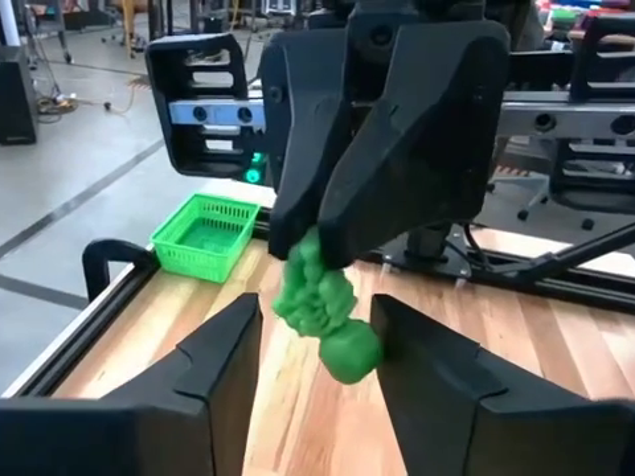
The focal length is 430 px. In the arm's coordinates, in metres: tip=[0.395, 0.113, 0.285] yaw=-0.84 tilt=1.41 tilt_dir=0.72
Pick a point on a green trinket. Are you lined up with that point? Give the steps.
Green trinket: pixel (322, 315)
Going straight down, the gripper lands at: (321, 316)
Gap right in the image ≈ -0.002 m
Gap up in the image ≈ -0.011 m
Image right, in the arm's axes = (cos(yaw), sin(yaw)) = (cos(-0.84), sin(-0.84)) = (0.667, -0.745)
Image up, in the arm's axes = (-sin(yaw), cos(yaw)) = (0.745, 0.667)
Move = gap right × image right + gap up × image up = -0.002 × (0.667, -0.745) + (-0.011) × (0.745, 0.667) = (-0.010, -0.006) m
New position = tip + move = (0.395, 0.113) + (-0.010, -0.006) = (0.385, 0.107) m
Length of the move = √((-0.010)² + (-0.006)²) = 0.012 m
Lined up (within 0.02 m)? 0.012 < 0.02, so yes
